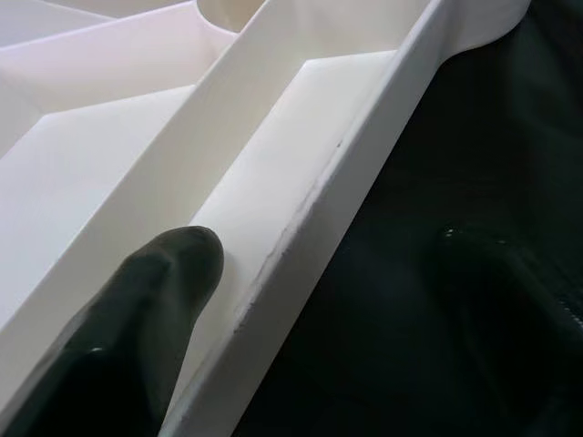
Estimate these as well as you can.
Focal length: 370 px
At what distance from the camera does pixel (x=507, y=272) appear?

6.9 cm

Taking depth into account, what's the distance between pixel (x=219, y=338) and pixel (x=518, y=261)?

5.9 cm

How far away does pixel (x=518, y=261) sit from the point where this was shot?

6.9 cm

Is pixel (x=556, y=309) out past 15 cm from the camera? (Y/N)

N

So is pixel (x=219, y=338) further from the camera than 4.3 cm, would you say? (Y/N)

Y

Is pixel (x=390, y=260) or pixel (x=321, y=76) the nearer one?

pixel (x=390, y=260)

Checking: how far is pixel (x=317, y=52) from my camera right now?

17.3 cm

